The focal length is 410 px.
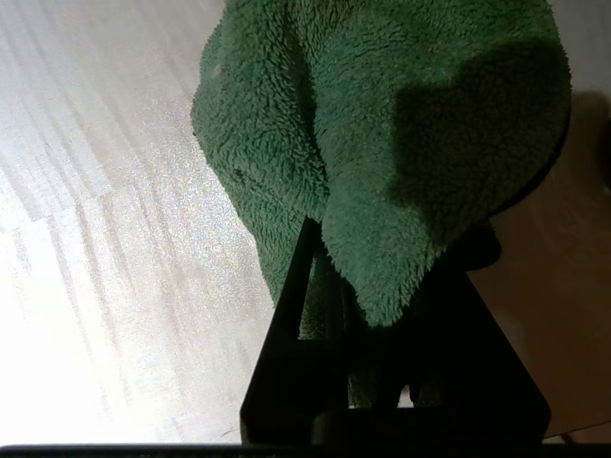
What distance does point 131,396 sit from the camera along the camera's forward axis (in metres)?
0.25

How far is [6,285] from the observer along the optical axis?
0.26 metres

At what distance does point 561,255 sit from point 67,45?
28.8cm

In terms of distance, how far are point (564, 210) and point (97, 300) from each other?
264 millimetres

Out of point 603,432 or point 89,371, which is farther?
point 89,371

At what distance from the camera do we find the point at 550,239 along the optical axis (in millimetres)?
203

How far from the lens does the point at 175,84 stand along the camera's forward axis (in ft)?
0.75

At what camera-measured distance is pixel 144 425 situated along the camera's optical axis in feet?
0.84

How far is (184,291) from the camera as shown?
0.24 m

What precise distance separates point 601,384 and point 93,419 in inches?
11.61

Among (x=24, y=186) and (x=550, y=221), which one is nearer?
(x=550, y=221)

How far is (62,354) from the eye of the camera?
0.26 metres

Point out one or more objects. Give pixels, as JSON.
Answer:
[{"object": "cloth", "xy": [375, 140]}]

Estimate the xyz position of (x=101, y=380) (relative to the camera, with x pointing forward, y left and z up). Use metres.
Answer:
(0.256, 0.122, -0.091)

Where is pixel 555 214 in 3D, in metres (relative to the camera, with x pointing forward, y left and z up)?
(0.201, -0.129, 0.008)

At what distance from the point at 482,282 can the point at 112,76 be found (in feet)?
0.75

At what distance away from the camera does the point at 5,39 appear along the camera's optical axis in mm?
240
